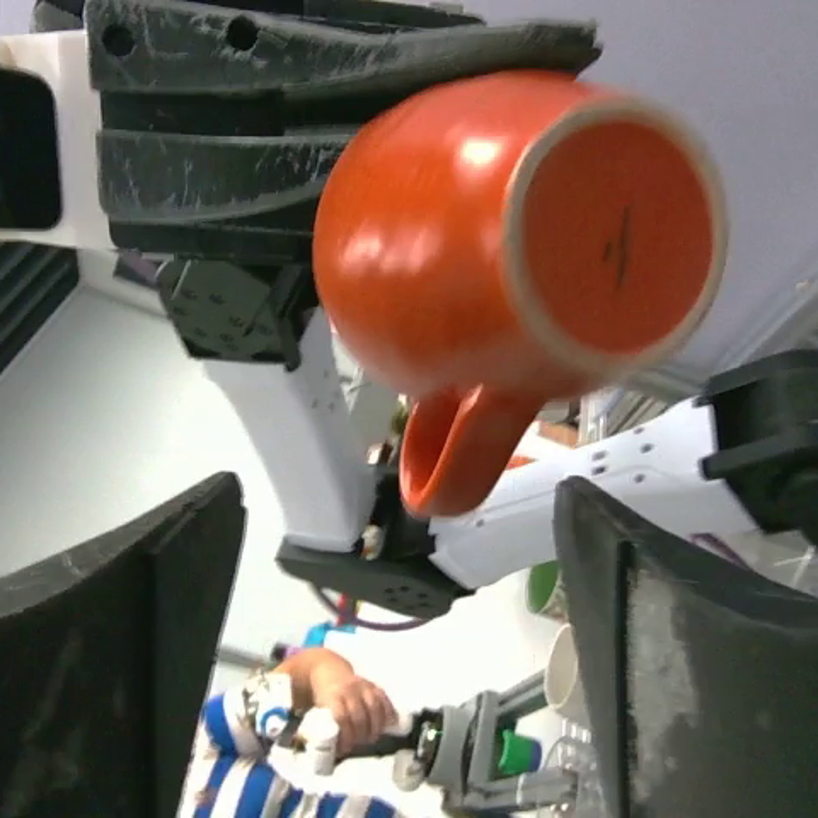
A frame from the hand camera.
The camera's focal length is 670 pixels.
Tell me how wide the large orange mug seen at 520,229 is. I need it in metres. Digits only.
0.064
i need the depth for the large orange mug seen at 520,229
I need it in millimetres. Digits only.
92
